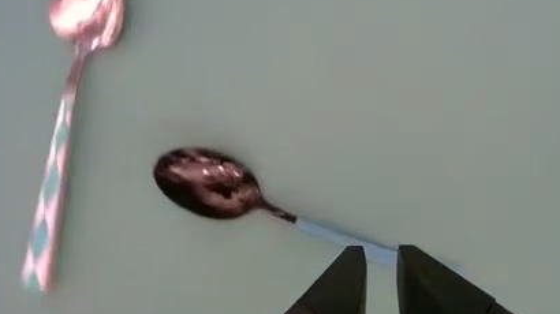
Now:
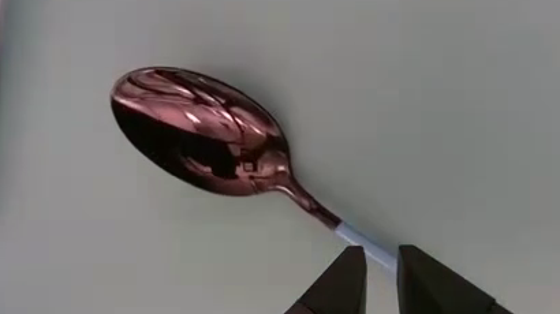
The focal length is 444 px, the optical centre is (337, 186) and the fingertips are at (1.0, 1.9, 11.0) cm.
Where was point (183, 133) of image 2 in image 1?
[195, 181]
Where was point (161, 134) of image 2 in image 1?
[182, 185]
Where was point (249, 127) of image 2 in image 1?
[232, 171]
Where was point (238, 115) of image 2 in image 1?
[226, 166]
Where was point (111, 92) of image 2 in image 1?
[153, 170]
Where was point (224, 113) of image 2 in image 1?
[219, 167]
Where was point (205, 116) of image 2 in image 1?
[206, 168]
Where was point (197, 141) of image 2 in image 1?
[206, 187]
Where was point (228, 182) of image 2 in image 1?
[226, 208]
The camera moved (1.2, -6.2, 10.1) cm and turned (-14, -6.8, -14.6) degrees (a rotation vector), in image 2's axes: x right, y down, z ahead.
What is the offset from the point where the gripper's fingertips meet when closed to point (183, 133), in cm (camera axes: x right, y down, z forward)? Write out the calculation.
In image 1: (195, 181)
Lens distortion: small
Corrected for the turn = (195, 181) rotated by (14, 6.8, 14.6) degrees = (266, 43)
Shift in y = 43 − 133 = -90 px
Pixels from centre = 43 − 186 = -143 px
Depth = (focal length × move down − pixels from centre × move ahead) ÷ shift = (444 × (-6.2) − (-143) × 10.1) ÷ (-90) = (-2752.8 − (-1444.3)) ÷ (-90) = -1308.5 ÷ (-90) = 14.5 cm
Right of the camera = (x − centre x) × depth ÷ focal length = (183 − 337) × 14.5 ÷ 444 = -5.0 cm
Down from the camera = (y − centre y) × depth ÷ focal length = (133 − 186) × 14.5 ÷ 444 = -1.7 cm
Offset = (right, down, depth) − fingertips = (-5.0, -1.7, 14.5) − (1.0, 1.9, 11.0) = (-6.0, -3.6, 3.5) cm
Between the fingers? no
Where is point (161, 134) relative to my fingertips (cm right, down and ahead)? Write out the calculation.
In image 1: (182, 185)
Lens distortion: small
Corrected for the turn = (182, 185) rotated by (14, 6.8, 14.6) degrees = (253, 44)
Shift in x = 253 − 161 = 92 px
Pixels from centre = 253 − 337 = -84 px
Depth = (focal length × move right − pixels from centre × move ahead) ÷ shift = (444 × 1.2 − (-84) × 10.1) ÷ 92 = (532.8 − (-848.4)) ÷ 92 = 1381.2 ÷ 92 = 15.0 cm
Right of the camera = (x − centre x) × depth ÷ focal length = (161 − 337) × 15.0 ÷ 444 = -5.9 cm
Down from the camera = (y − centre y) × depth ÷ focal length = (134 − 186) × 15.0 ÷ 444 = -1.8 cm
Offset = (right, down, depth) − fingertips = (-5.9, -1.8, 15.0) − (1.0, 1.9, 11.0) = (-6.9, -3.7, 4.0) cm
Between the fingers? no
